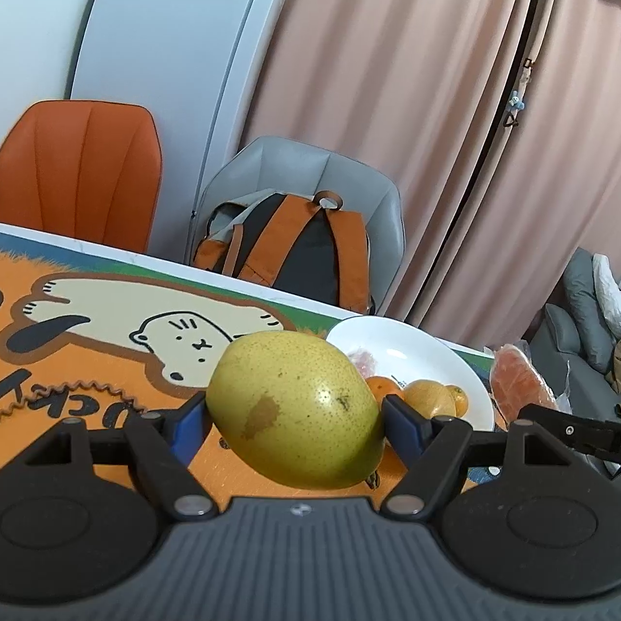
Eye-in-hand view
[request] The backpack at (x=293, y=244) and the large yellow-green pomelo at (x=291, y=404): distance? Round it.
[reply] approx. 24 inches
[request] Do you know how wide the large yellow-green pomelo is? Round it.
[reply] approx. 2 inches
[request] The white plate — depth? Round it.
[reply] approx. 17 inches
